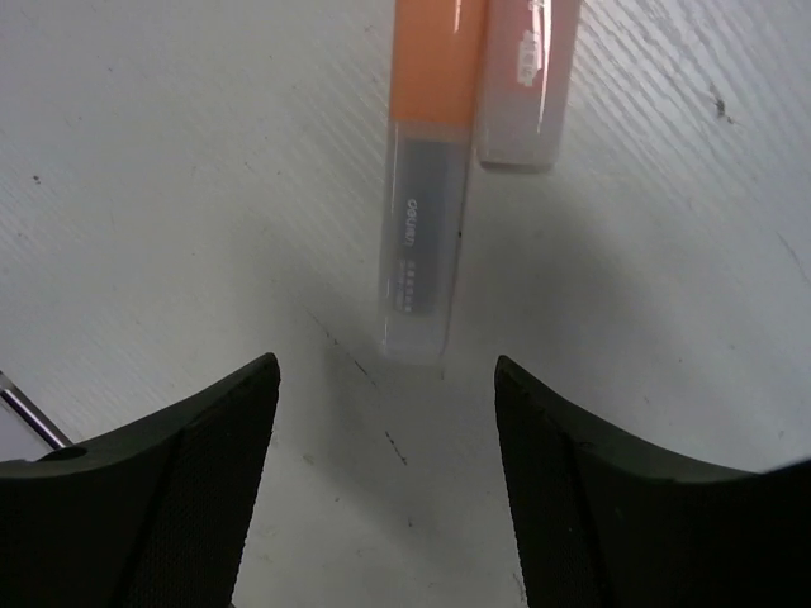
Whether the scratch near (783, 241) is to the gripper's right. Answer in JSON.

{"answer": true}

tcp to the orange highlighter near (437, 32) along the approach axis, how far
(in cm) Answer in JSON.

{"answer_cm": 5.4}

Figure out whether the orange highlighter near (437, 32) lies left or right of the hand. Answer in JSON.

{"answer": "right"}

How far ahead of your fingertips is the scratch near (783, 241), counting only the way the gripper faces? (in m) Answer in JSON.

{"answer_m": 0.022}

